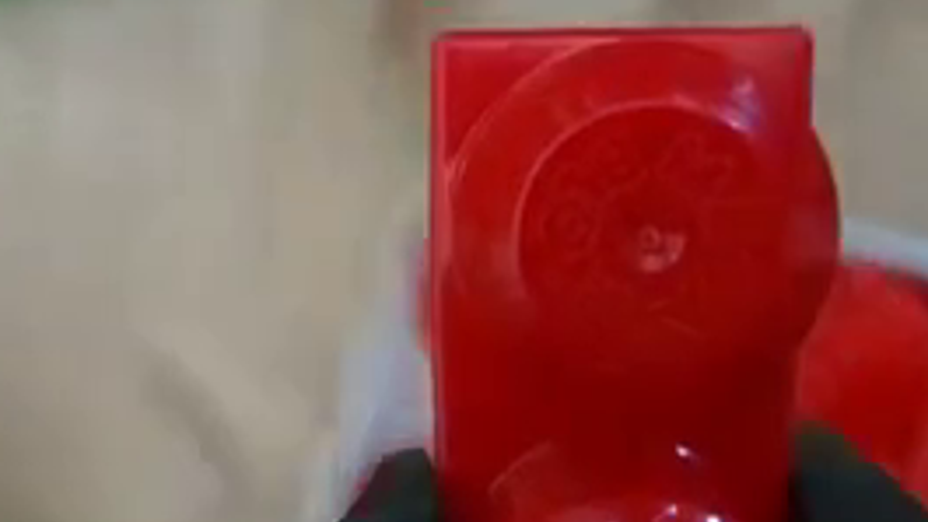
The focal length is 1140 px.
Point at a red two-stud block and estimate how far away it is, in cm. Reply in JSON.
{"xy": [632, 215], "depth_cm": 7.6}
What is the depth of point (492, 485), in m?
0.09
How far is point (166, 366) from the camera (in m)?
0.26
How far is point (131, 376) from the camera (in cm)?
26.1
